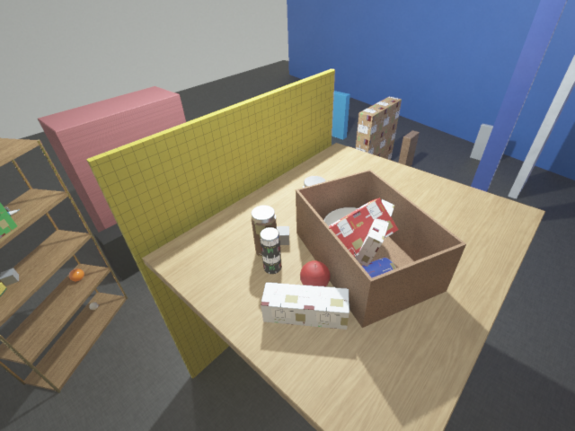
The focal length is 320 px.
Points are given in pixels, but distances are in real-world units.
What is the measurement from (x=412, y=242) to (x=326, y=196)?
285mm

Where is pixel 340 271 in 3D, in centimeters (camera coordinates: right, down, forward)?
(13.2, 13.9, 78.8)

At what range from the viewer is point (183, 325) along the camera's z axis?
1.303m

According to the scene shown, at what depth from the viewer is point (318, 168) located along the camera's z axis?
53.63 inches

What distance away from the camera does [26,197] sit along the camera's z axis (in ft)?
4.598

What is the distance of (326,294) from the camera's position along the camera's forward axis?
29.90 inches

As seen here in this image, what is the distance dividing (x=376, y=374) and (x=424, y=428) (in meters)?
0.120

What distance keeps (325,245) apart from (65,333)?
1.649 m

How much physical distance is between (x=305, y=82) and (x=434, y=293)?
35.80 inches

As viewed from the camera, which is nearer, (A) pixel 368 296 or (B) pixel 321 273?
(A) pixel 368 296

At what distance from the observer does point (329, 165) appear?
1377 millimetres

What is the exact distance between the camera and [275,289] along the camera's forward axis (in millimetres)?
778

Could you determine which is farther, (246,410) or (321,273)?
(246,410)

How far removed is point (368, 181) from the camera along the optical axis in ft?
3.362

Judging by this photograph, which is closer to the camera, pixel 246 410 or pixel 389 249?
pixel 389 249

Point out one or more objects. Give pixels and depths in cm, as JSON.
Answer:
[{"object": "can", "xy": [270, 250], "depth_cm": 84.4}, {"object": "box", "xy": [305, 305], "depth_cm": 73.8}]

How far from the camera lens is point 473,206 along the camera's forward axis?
1.112 meters

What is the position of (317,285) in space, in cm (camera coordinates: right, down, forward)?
(7.7, 17.9, 81.2)
